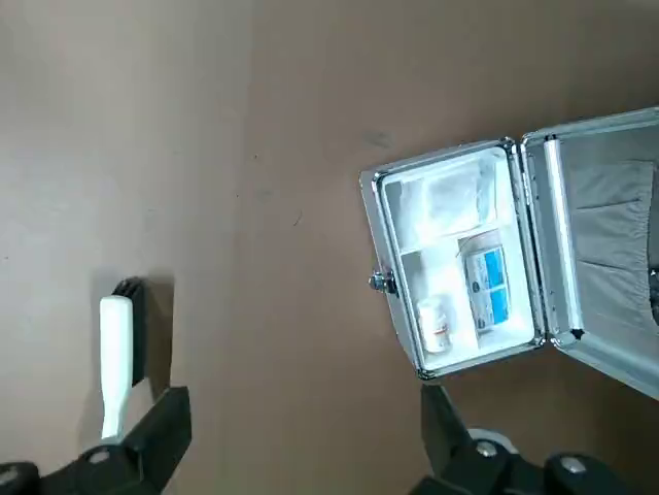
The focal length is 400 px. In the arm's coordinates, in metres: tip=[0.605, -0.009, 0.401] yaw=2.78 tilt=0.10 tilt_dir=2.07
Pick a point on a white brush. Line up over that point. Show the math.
White brush: at (115, 306)
Where the gripper would land: (304, 237)
Gap right in the image ~ -0.235 m
Gap up in the image ~ -0.075 m
Image right, in the arm's axes = (cos(yaw), sin(yaw)) = (cos(2.78), sin(2.78)) = (-0.935, 0.354)
Image up, in the arm's axes = (-sin(yaw), cos(yaw)) = (-0.354, -0.935)
Move = gap right * image right + gap up * image up = -0.235 * (-0.935, 0.354) + (-0.075) * (-0.354, -0.935) = (0.246, -0.013) m
New position = tip + move = (0.605, -0.009) + (0.246, -0.013) = (0.851, -0.022) m
Length of the move = sqrt(0.246**2 + (-0.013)**2) = 0.246 m
Lined up before moving (within 0.02 m)? 0.246 >= 0.02, so no
